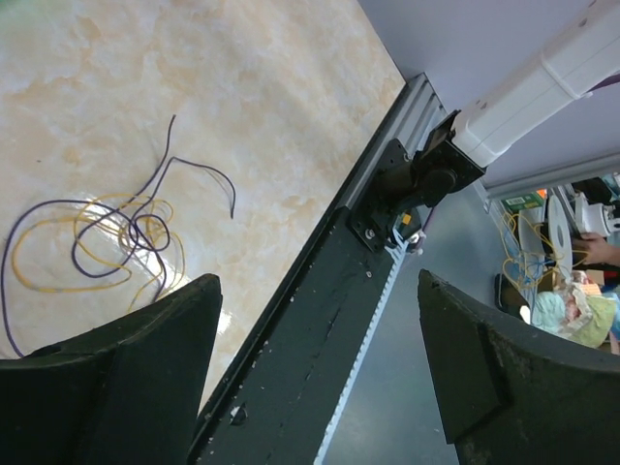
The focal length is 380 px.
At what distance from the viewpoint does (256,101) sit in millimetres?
417

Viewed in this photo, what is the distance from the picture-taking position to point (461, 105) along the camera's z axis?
734 millimetres

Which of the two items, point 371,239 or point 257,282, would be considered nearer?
point 257,282

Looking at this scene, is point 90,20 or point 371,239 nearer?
point 90,20

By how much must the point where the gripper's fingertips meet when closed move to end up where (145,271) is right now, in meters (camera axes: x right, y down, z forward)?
(-0.136, 0.012, 0.153)

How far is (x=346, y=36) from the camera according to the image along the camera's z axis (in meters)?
0.564

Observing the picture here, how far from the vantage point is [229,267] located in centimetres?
35.5

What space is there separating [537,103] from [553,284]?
99.49 inches

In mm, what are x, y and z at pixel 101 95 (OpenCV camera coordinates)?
(-172, -111, 302)

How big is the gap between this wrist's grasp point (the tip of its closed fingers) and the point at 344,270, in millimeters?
311

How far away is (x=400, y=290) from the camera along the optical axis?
531 millimetres

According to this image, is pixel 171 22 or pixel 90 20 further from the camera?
pixel 171 22

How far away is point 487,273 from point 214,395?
60.1cm

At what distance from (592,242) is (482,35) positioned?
35.40 inches

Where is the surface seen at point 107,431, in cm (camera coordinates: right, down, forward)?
(-3.9, 3.7, 7.0)

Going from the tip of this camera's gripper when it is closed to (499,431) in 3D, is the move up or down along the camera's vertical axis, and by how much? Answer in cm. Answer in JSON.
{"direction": "down", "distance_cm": 2.3}

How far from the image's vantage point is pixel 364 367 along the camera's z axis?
451 mm

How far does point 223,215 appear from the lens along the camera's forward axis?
1.185 feet

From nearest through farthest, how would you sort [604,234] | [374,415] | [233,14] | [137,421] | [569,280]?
1. [137,421]
2. [233,14]
3. [374,415]
4. [604,234]
5. [569,280]

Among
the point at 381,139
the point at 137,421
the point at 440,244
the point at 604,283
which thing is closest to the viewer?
the point at 137,421

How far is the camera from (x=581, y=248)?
1192 millimetres

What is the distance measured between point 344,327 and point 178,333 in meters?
0.350

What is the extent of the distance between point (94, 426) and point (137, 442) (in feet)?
0.061

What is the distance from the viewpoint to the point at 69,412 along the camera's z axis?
6.0 cm

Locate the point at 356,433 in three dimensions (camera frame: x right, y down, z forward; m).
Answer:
(0.046, 0.225, 0.422)

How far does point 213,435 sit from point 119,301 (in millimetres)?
136

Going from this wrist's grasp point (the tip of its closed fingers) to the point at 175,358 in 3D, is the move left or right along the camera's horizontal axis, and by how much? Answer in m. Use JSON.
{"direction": "left", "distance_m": 0.039}
